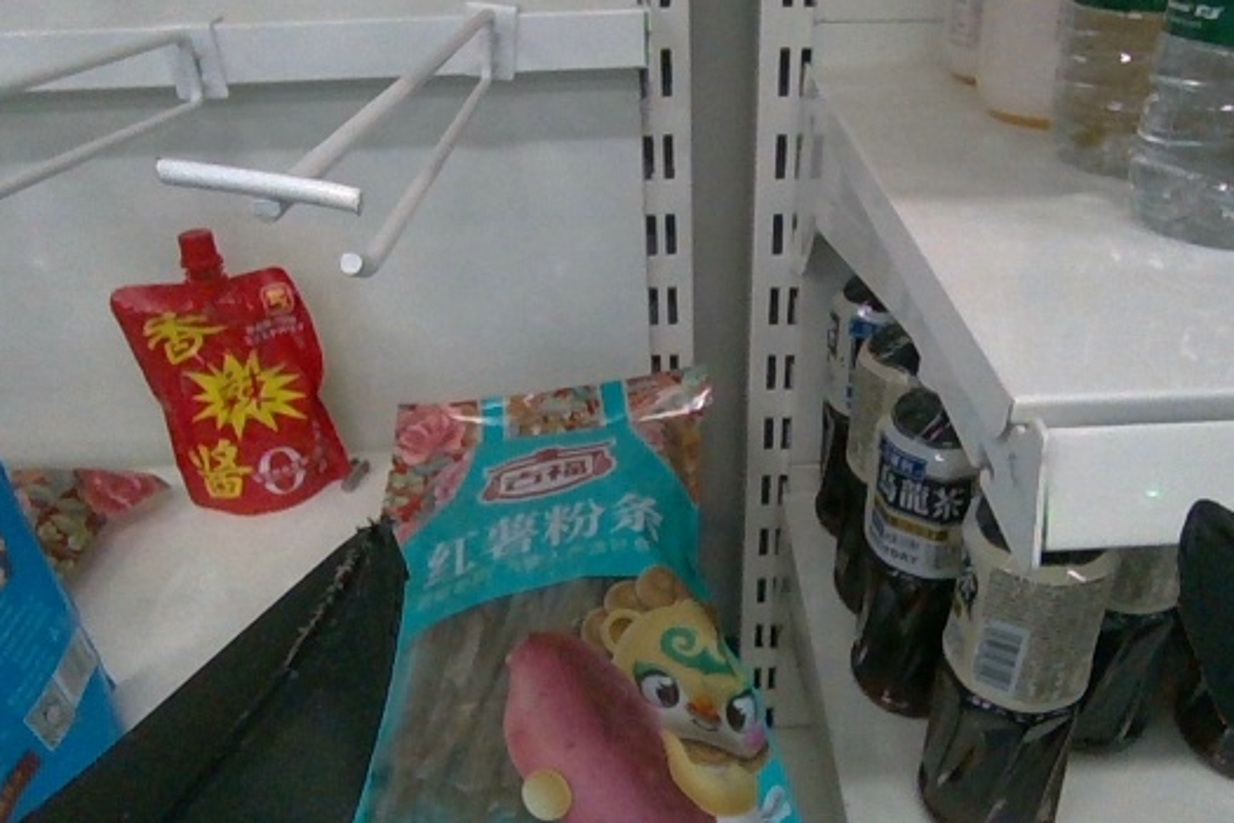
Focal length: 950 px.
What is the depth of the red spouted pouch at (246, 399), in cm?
56.9
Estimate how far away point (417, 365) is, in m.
0.598
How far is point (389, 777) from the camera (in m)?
0.378
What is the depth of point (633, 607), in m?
0.430
